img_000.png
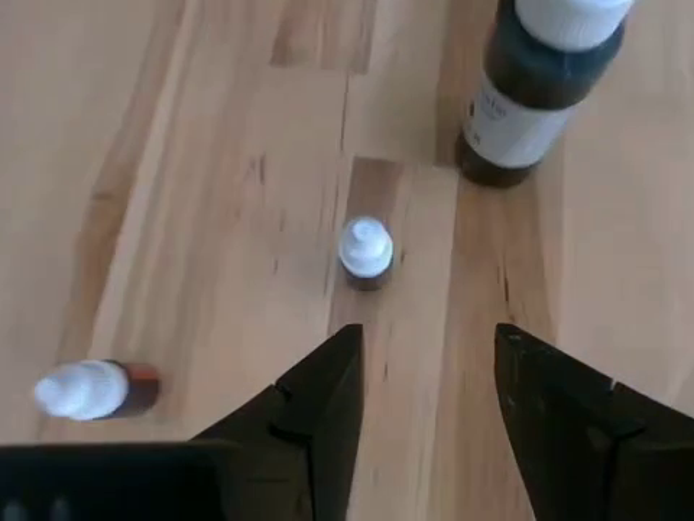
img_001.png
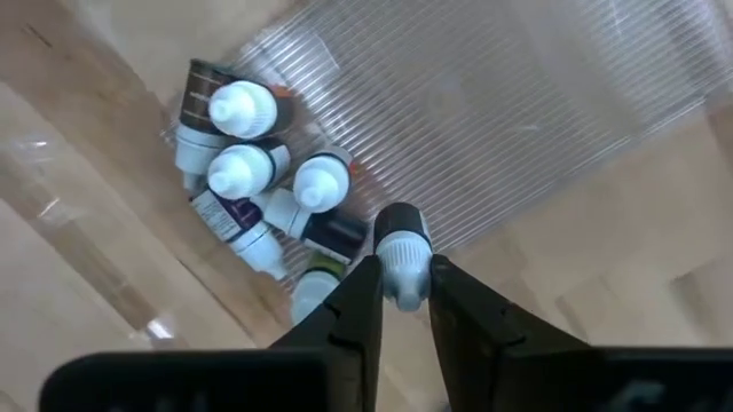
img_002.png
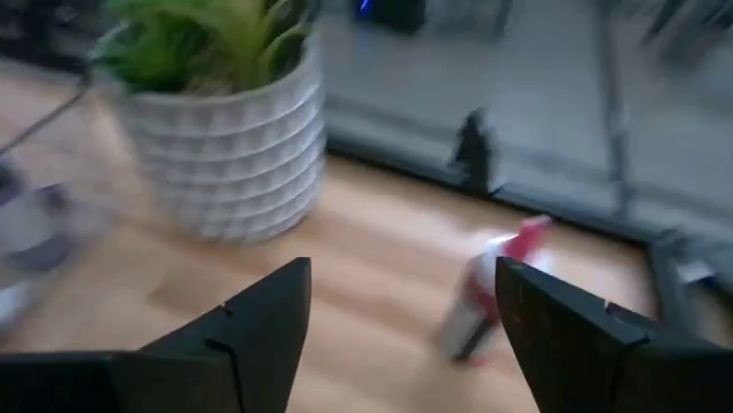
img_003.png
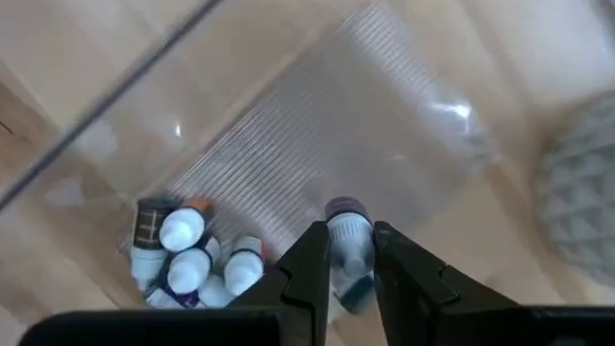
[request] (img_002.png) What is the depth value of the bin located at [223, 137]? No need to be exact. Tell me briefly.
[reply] Approximately 201 millimeters.
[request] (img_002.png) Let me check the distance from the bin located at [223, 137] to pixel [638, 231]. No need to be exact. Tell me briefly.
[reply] roughly 320 millimeters
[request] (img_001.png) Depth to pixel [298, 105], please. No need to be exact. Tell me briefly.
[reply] Maybe 150 millimeters.
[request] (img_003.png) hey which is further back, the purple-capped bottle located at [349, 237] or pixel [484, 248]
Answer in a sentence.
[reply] Pixel [484, 248] is further.
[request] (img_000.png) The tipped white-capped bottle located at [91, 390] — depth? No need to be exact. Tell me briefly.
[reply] Looks like 144 millimeters.
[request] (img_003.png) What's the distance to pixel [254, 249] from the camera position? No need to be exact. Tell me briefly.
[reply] 187 millimeters, roughly.
